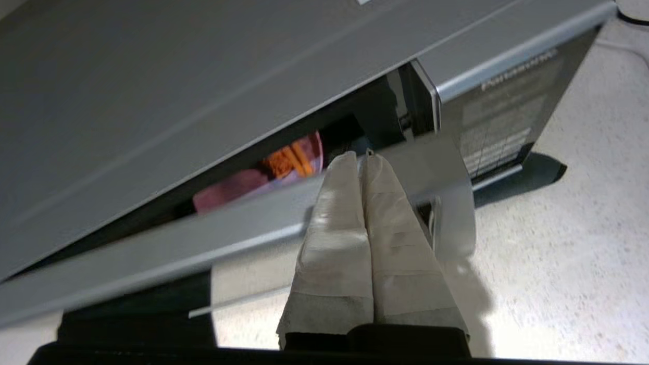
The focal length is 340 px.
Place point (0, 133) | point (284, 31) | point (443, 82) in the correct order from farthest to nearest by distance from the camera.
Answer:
point (0, 133) → point (284, 31) → point (443, 82)

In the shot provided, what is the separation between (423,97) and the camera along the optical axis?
19.6cm

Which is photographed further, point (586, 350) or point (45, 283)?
point (586, 350)

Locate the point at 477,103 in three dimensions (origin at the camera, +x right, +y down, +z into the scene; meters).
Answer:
(0.092, -0.047, 0.201)

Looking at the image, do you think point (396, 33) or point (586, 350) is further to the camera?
point (586, 350)

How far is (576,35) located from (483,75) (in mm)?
51

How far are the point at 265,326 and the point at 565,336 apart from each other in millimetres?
368

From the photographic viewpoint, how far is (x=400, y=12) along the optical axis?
0.667 ft

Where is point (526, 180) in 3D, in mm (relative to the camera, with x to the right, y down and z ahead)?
(249, -3, 408)

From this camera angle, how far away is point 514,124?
0.833 ft

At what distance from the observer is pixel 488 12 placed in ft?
0.602

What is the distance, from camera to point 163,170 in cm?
23.0

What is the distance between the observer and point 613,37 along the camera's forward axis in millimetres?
437

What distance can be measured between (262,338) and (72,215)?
311mm

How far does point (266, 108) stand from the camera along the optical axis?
21.6 centimetres

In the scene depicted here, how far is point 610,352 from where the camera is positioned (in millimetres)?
350

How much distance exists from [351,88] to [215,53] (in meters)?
0.115

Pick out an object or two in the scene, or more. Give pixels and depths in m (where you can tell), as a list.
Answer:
- handle [451, 202]: 0.170 m
- lavender plate [236, 186]
